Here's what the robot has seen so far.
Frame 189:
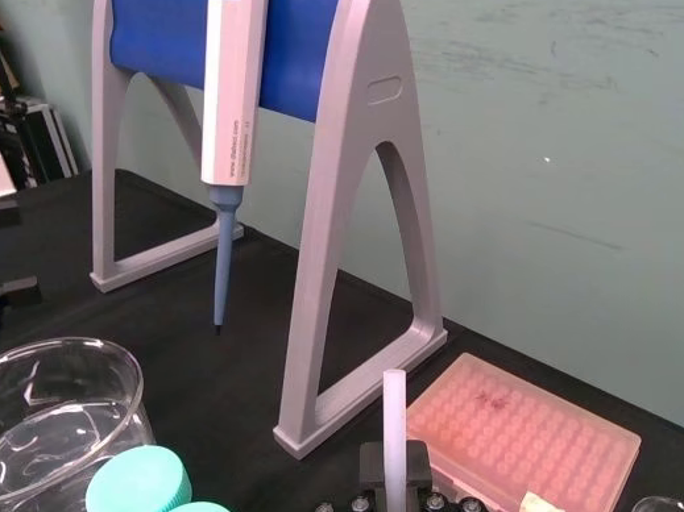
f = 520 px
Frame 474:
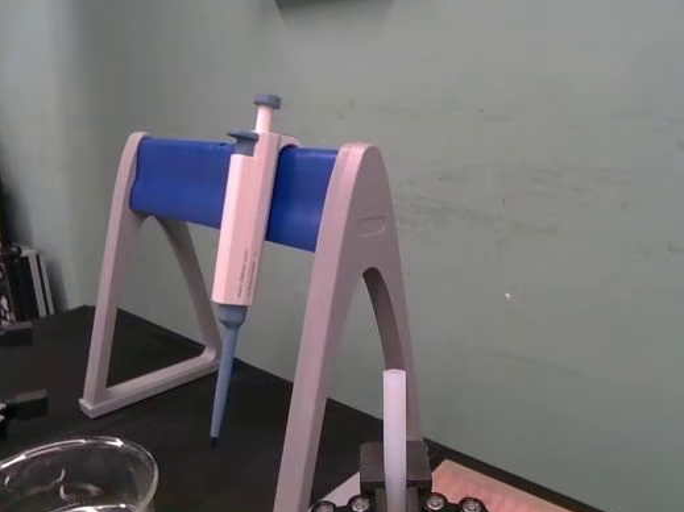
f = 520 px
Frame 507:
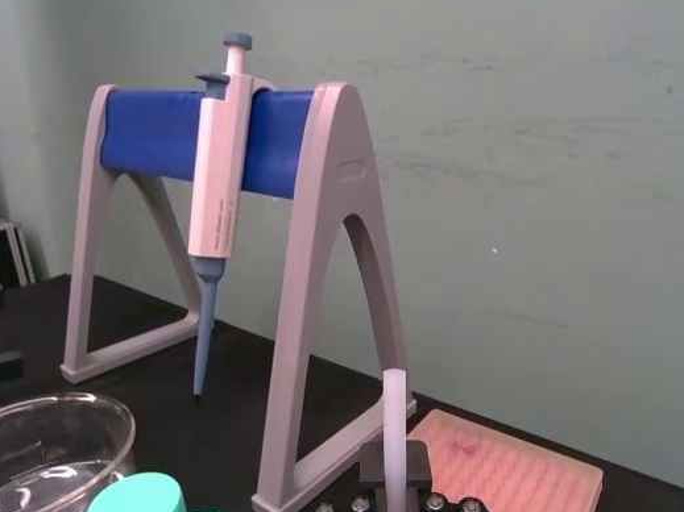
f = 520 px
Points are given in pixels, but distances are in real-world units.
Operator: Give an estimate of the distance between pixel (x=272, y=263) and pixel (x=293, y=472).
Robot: 62.4 cm
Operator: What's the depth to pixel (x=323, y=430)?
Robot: 43.1 cm
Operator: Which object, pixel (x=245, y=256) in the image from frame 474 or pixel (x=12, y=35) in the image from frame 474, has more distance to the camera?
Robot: Pixel (x=12, y=35) in the image from frame 474
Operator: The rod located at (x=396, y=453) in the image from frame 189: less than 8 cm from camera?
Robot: No
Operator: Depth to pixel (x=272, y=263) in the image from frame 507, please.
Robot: 94.0 cm
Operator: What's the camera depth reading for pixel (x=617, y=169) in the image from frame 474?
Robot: 57.8 cm
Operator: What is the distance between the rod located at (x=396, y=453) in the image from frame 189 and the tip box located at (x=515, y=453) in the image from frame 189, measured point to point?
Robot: 16.0 cm
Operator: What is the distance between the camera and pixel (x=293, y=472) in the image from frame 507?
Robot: 33.7 cm
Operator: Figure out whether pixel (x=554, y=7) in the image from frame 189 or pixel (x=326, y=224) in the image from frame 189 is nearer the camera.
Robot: Pixel (x=326, y=224) in the image from frame 189
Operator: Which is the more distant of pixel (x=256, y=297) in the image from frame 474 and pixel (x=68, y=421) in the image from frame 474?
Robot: Pixel (x=256, y=297) in the image from frame 474
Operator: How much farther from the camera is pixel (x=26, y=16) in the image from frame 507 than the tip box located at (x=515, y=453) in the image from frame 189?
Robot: 96.6 cm
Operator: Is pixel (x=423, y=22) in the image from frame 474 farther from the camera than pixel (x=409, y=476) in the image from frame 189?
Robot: Yes
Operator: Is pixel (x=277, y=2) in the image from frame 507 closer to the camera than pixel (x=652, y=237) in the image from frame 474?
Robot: No
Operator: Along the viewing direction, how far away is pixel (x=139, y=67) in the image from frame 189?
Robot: 41.1 cm
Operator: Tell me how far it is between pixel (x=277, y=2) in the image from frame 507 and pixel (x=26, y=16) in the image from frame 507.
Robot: 79.7 cm
